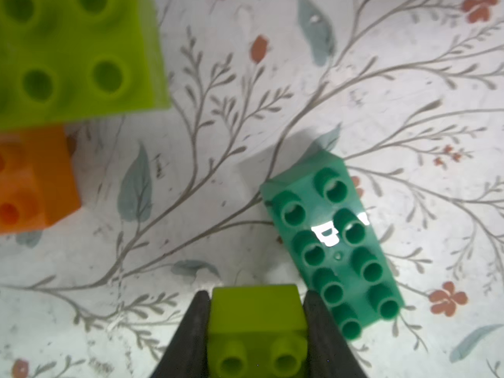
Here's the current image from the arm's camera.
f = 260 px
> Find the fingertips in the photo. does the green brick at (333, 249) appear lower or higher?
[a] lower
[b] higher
[b] higher
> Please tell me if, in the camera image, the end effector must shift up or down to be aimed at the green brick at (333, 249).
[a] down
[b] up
[b] up
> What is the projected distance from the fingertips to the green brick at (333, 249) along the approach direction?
0.007 meters
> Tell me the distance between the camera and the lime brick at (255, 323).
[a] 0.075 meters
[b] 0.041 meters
[a] 0.075 meters
